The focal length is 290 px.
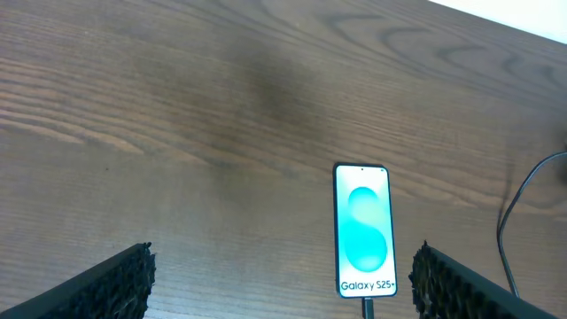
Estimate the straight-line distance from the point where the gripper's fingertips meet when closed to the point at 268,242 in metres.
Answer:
0.243

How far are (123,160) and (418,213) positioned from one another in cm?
37.1

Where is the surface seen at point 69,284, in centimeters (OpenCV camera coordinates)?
(-5.0, 2.9, 6.5)

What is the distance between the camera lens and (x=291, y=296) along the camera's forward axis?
0.320 m

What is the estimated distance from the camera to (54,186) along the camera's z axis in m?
0.293

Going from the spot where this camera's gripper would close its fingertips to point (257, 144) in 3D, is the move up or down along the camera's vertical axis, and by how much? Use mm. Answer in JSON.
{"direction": "up", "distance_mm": 52}

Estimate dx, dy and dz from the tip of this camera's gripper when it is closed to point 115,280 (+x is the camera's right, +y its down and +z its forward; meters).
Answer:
(-0.044, -0.002, -0.020)

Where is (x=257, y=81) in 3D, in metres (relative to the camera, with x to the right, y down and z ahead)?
(-0.038, -0.104, 0.379)

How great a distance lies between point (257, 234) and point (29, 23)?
0.358m

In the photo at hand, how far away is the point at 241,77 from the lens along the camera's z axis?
0.375 metres

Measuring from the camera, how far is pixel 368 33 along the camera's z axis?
0.447m

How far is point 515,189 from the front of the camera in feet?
1.435

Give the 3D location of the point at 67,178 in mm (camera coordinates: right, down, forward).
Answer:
(-228, 20, 298)

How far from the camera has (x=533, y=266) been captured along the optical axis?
40.8 centimetres

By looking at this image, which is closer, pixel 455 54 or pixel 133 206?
pixel 133 206

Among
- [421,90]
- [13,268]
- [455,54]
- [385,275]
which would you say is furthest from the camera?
[455,54]

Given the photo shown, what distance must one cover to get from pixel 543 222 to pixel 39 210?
65.8cm

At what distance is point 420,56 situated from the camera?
460 mm

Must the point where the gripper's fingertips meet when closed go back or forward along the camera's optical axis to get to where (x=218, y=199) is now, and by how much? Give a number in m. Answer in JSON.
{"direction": "forward", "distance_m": 0.234}

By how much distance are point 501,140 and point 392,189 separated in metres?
0.225

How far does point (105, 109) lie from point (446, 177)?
453mm

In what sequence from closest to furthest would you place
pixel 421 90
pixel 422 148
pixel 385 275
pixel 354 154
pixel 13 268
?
pixel 13 268 → pixel 385 275 → pixel 354 154 → pixel 422 148 → pixel 421 90

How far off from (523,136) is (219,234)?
1.657 feet

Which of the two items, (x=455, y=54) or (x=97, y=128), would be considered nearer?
(x=97, y=128)

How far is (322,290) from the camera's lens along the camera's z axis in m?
0.330

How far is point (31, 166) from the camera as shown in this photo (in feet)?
0.961

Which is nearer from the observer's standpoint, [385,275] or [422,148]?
[385,275]
